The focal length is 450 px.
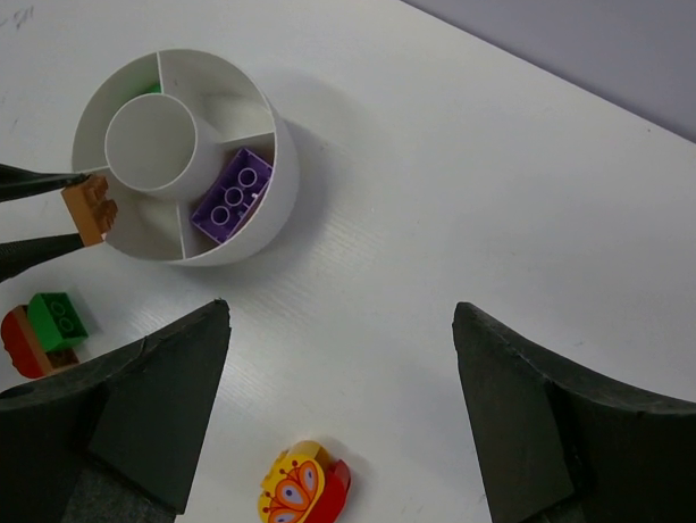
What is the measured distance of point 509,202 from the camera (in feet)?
1.19

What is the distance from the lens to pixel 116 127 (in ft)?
0.93

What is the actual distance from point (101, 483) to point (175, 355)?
3.4 centimetres

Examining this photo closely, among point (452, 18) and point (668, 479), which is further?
point (452, 18)

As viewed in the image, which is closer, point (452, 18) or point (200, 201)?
point (200, 201)

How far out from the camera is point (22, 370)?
1.232ft

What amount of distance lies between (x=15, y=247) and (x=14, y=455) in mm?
250

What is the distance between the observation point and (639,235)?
350 millimetres

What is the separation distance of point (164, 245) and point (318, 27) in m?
0.23

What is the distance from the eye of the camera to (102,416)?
7.8 cm

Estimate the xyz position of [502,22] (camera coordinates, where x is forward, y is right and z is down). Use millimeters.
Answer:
(362, 128, -198)

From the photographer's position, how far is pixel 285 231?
386 millimetres

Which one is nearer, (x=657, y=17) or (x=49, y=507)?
(x=49, y=507)

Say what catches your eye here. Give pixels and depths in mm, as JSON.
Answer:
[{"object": "white bowl", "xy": [256, 238], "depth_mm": 322}, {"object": "purple lego", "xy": [233, 193], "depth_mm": 312}, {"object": "yellow-and-red butterfly lego", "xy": [305, 487], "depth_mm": 340}]

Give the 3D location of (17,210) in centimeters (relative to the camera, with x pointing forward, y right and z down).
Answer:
(42.0, -31.1, -4.8)

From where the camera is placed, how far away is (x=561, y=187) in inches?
14.14

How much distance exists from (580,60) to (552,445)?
0.38 m

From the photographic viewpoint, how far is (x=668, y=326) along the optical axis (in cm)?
34.3
